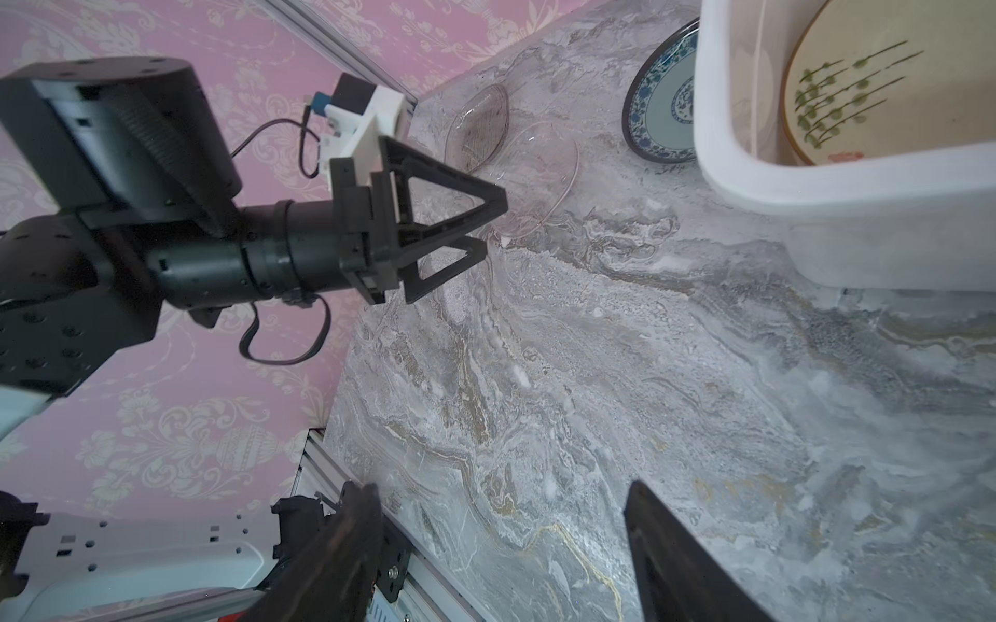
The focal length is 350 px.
<question>Which side, left or right, should the arm veer to deliberately nudge the deep white rectangular plastic bin at (848,201)?</question>
<answer>right</answer>
<question>Should a centred tool travel towards or away from the left side of the frame to grab the cream brown-rimmed plate at (890,74)?</question>
<answer>away from</answer>
